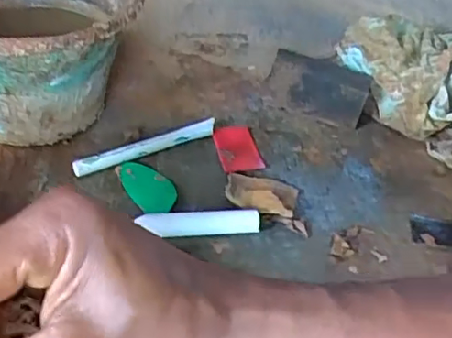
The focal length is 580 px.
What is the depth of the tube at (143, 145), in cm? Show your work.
Edges: (73, 170), (213, 125)
Physical size ~ 16.5 cm
Size in pixels = sqrt((213 - 73)**2 + (170 - 125)**2) = 147 px
Depth = focal length * physical size / size in pixels = 580 * 16.5 / 147 = 65.1 cm
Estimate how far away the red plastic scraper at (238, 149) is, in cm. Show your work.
Edges: (230, 125), (244, 172)
Physical size ~ 5.6 cm
Size in pixels = sqrt((244 - 230)**2 + (172 - 125)**2) = 49 px
Depth = focal length * physical size / size in pixels = 580 * 5.6 / 49 = 66.3 cm
